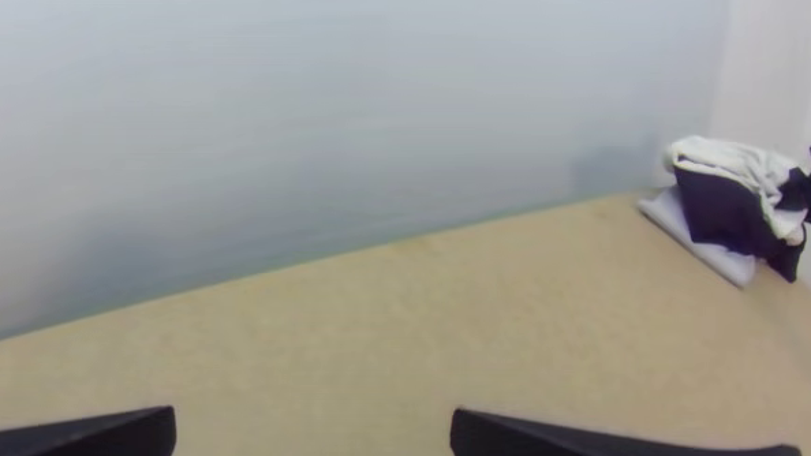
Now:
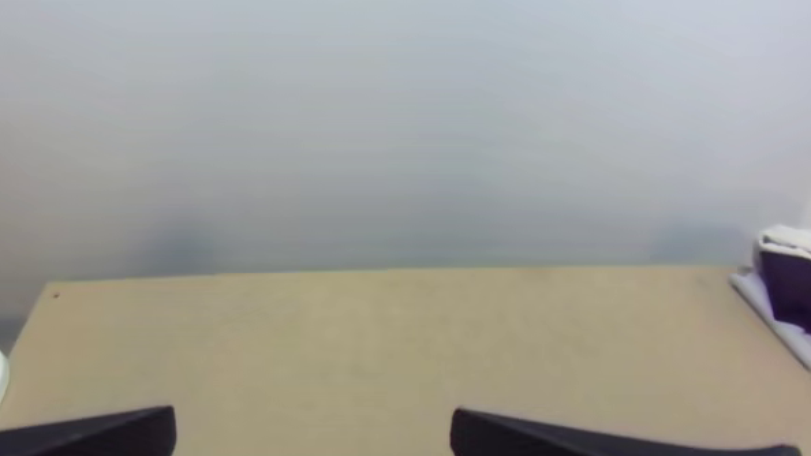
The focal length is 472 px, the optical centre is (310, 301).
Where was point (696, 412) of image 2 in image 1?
[616, 364]
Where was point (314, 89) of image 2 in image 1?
[151, 102]
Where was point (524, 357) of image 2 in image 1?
[411, 342]
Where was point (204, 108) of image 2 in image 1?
[46, 147]
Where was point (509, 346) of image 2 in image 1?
[394, 333]
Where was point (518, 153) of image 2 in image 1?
[382, 121]
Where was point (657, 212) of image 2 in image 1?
[549, 150]
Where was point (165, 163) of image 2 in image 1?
[23, 209]
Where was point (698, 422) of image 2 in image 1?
[619, 375]
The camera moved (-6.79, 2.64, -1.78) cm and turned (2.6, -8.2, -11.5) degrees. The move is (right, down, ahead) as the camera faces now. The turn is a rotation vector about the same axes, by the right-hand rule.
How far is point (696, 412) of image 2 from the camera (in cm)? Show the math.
Match in image 1: (616, 364)
Lens distortion: too large to triangulate
Estimated depth ≈ 35.1 cm
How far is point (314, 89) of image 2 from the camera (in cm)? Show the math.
Match in image 1: (151, 102)
Lens distortion: too large to triangulate
Estimated depth ≈ 52.5 cm
